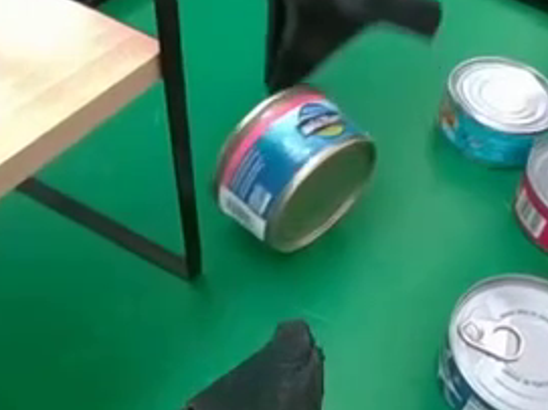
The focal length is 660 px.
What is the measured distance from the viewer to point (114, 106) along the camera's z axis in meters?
0.247

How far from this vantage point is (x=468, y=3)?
1.943 ft

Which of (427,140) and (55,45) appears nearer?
(55,45)

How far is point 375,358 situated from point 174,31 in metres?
0.192

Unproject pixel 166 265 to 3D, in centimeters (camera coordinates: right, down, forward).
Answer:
(-5.8, 3.4, 37.5)

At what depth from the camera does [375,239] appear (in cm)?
39.6

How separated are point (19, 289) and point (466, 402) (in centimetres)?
23.7

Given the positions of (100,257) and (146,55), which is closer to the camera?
(146,55)

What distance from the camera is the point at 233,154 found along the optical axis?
0.349m

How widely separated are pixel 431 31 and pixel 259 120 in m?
0.099

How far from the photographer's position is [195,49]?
0.515m

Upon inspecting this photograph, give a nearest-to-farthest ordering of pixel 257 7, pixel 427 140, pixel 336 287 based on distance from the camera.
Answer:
pixel 336 287, pixel 427 140, pixel 257 7

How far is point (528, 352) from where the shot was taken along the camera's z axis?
31.0 cm

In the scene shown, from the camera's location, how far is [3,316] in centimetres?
35.2

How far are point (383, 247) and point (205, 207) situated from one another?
110 mm

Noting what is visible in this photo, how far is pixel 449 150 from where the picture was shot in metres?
0.454

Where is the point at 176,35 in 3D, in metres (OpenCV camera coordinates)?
(-0.034, -0.062, 0.253)

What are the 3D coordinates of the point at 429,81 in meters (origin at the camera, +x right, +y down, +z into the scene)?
(0.122, -0.097, 0.507)

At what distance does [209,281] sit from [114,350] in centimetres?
6.2

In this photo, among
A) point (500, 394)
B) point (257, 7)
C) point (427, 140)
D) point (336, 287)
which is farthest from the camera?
point (257, 7)

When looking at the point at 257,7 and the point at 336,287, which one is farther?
the point at 257,7

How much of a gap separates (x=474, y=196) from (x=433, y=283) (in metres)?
0.082

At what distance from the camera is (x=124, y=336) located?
0.346 metres
